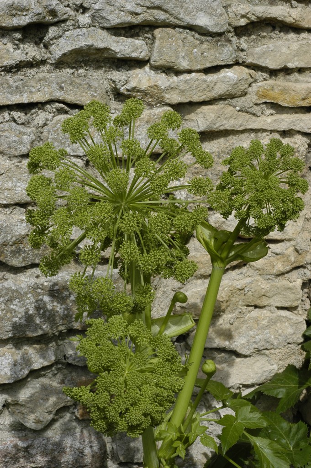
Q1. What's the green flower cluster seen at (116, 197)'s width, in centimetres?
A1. approximately 20.8 centimetres

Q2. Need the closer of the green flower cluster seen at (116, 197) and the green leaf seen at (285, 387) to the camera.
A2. the green flower cluster

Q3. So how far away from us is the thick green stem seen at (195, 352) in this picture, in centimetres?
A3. approximately 76.0 centimetres

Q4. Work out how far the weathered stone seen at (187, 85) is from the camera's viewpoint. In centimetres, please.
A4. approximately 87.9 centimetres

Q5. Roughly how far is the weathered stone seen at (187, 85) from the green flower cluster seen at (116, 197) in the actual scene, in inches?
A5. approximately 9.8 inches

